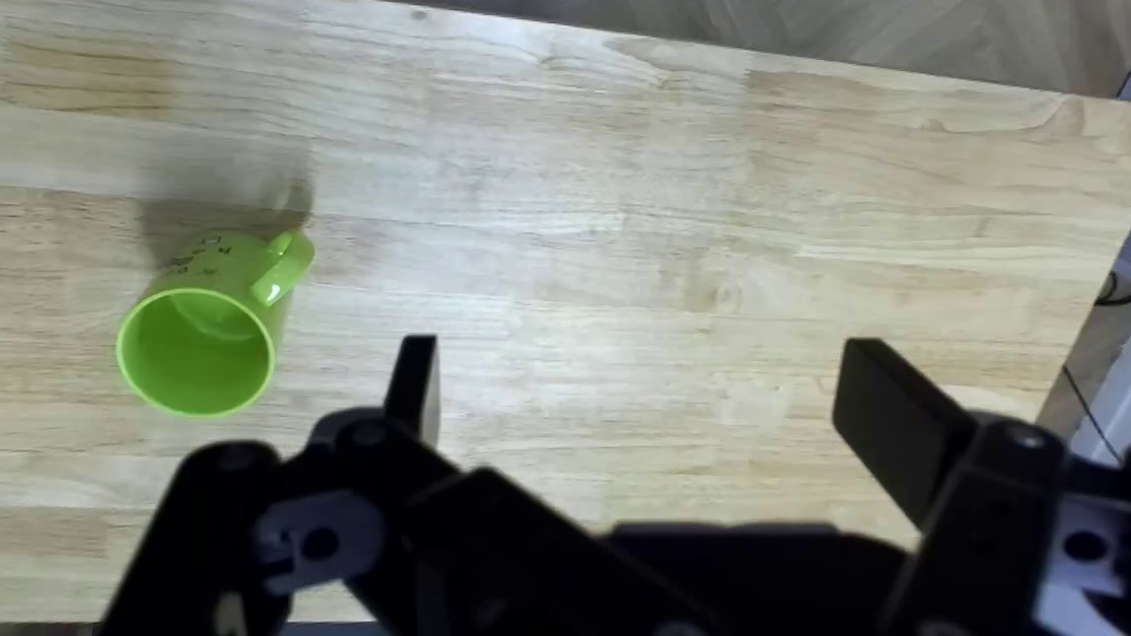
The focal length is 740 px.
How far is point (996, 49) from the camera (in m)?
1.224
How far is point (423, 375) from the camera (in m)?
0.136
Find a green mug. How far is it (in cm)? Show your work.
Pixel: (199, 338)
Edges: (174, 412), (238, 232)
Size in the image = sqrt((238 - 174)^2 + (412 - 232)^2) = 191 px
Real size ≈ 11.8 cm
Depth = focal length * real size / size in the image = 740 * 11.8 / 191 = 45.7 cm
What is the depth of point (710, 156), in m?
0.512
